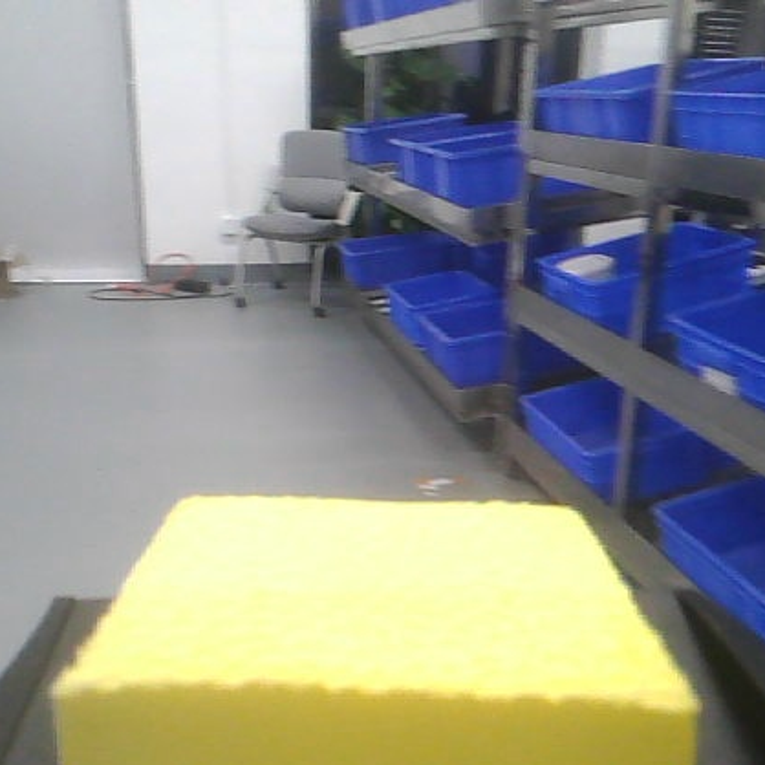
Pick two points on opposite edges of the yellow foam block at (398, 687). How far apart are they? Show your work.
Actual span ≈ 4.9 cm
Endpoints: (55, 687), (689, 687)
Span in pixels = 689 - 55 = 634 px
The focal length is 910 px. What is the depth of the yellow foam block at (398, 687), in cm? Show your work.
Depth = focal length · actual span / span in pixels = 910 · 4.9 / 634 = 7.0 cm
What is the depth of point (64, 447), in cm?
284.3
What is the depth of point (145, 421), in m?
3.09
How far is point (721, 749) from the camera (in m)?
0.09
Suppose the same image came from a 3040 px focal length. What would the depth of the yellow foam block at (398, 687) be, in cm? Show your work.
Depth = focal length · actual span / span in pixels = 3040 · 4.9 / 634 = 23.5 cm
